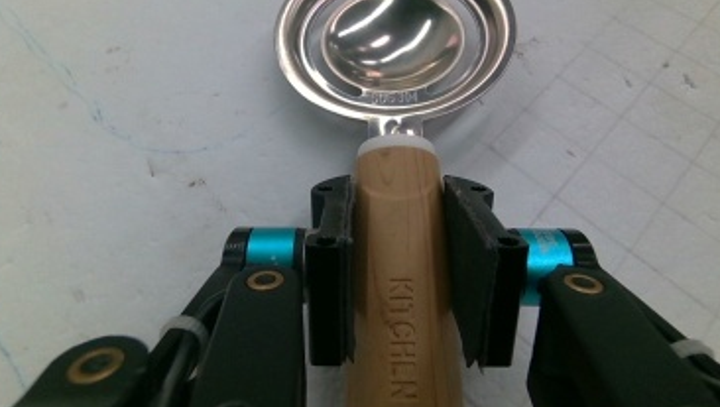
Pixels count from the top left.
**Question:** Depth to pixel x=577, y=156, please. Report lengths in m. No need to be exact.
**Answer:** around 0.13 m

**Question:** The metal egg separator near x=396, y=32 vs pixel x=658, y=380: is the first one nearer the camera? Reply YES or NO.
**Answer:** NO

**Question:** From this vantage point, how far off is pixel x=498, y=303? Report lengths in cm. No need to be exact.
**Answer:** around 7 cm

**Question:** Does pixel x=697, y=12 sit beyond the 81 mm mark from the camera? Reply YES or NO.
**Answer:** YES

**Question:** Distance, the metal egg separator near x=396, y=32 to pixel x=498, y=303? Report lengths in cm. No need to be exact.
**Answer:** around 9 cm

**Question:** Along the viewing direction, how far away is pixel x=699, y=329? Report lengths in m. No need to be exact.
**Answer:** around 0.11 m

